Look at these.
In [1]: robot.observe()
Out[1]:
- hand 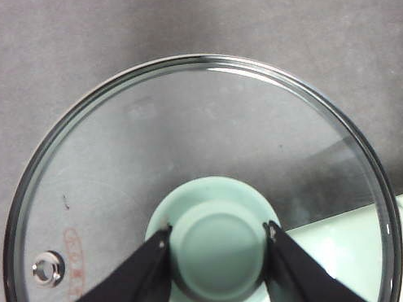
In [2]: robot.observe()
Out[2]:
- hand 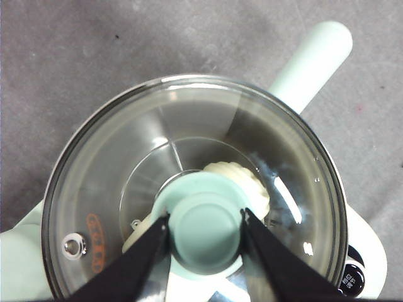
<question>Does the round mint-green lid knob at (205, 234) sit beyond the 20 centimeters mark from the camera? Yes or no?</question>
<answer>No</answer>
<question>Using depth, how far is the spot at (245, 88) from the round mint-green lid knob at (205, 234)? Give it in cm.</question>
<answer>8.8</answer>
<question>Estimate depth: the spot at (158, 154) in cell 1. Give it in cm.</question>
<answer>17.2</answer>
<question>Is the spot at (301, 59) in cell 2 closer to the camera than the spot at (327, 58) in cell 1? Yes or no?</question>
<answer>Yes</answer>
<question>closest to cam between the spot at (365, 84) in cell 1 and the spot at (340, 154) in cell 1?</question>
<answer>spot at (340, 154) in cell 1</answer>
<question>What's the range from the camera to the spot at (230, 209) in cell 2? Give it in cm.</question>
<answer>10.8</answer>
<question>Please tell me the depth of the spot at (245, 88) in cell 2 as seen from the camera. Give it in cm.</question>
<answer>15.9</answer>
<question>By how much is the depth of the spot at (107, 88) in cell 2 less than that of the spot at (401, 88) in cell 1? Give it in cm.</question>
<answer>11.2</answer>
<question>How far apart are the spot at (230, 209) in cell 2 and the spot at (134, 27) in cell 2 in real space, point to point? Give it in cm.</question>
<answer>26.6</answer>
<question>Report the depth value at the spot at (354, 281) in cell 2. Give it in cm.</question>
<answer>22.6</answer>
